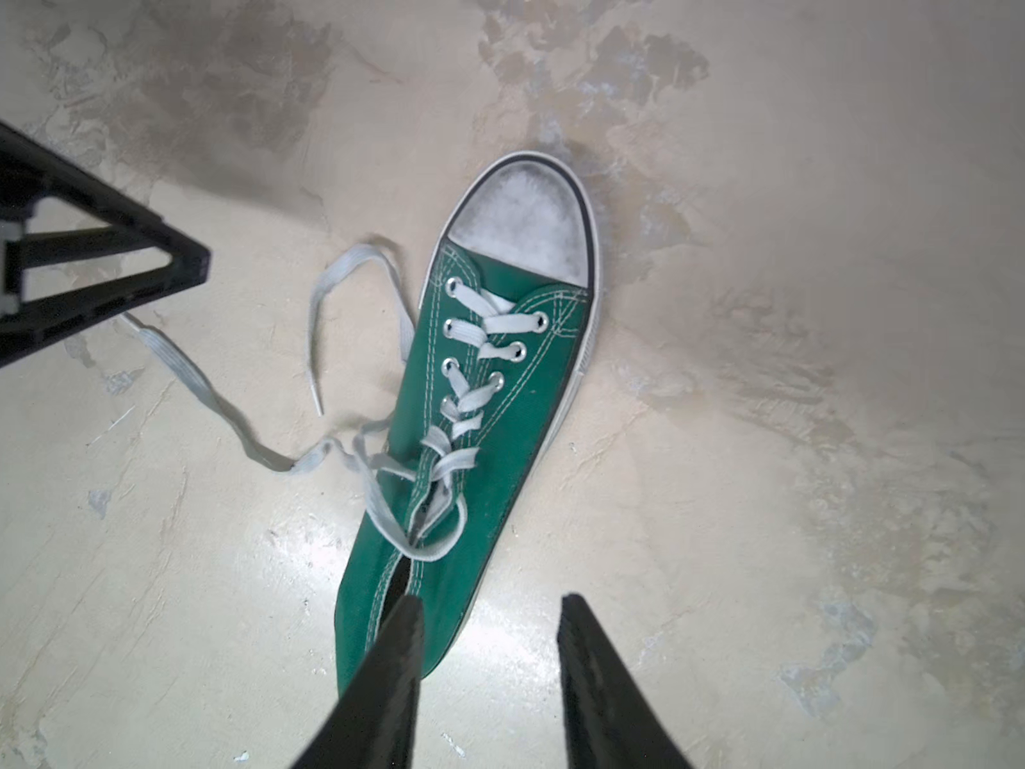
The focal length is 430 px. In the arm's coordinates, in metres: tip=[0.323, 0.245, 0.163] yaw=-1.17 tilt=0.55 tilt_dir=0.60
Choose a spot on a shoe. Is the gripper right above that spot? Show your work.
Shoe: at (500, 350)
Going straight down, the gripper lands at: (516, 507)
Offset right in the picture ≈ -0.006 m
Offset up in the picture ≈ 0.070 m
Picture right, in the arm's axes = (cos(yaw), sin(yaw)) = (cos(-1.17), sin(-1.17)) = (0.390, -0.921)
Picture up, in the arm's axes = (-sin(yaw), cos(yaw)) = (0.921, 0.390)
Move = offset right * picture right + offset up * picture up = -0.006 * (0.390, -0.921) + 0.070 * (0.921, 0.390) = (0.062, 0.033) m
Goal = tip + move = (0.323, 0.245) + (0.062, 0.033) = (0.385, 0.278) m
Length of the move = sqrt(0.062^2 + 0.033^2) = 0.070 m
Lined up (within 0.02 m)? 0.070 >= 0.02, so no
